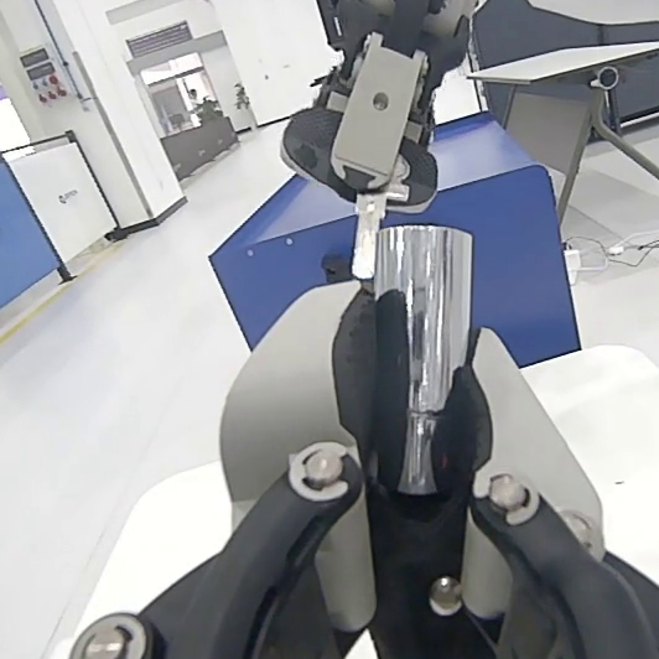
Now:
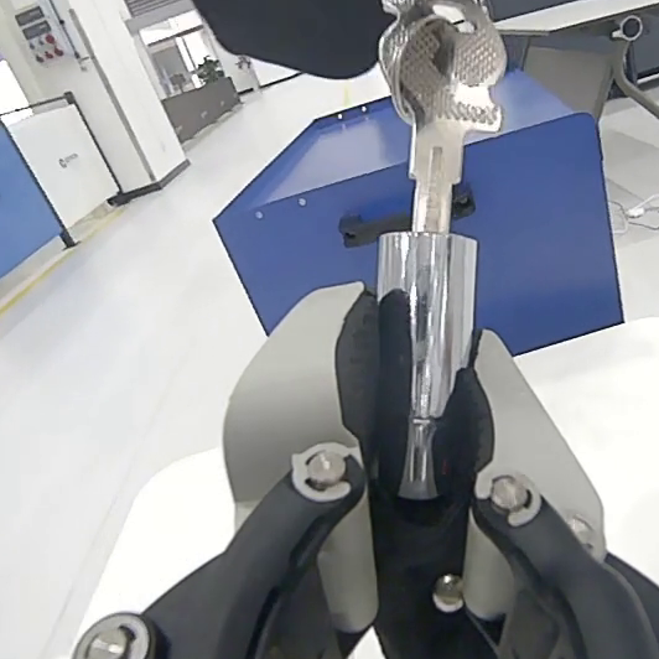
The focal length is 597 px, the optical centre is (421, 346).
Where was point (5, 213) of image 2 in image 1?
[4, 248]
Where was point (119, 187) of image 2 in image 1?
[117, 223]
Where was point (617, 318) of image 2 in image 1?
[574, 346]
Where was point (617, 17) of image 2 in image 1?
[594, 68]
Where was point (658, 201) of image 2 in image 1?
[637, 239]
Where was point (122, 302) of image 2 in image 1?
[116, 334]
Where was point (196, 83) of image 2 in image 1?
[194, 122]
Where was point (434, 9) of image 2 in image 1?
moved
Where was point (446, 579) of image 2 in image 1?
moved
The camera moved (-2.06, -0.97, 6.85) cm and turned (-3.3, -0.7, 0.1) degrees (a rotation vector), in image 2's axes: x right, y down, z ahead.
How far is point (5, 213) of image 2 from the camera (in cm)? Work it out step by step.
In image 1: (4, 248)
Lens distortion: too large to triangulate
Depth ≈ 431.9 cm
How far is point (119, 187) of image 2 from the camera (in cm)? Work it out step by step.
In image 1: (117, 223)
Lens distortion: small
Corrected for the turn = (117, 223) rotated by (3.3, 0.7, -0.1) degrees = (122, 188)
Disparity in x = 122 - 119 = 3 px, too small to triangulate
Depth ≈ 601.5 cm
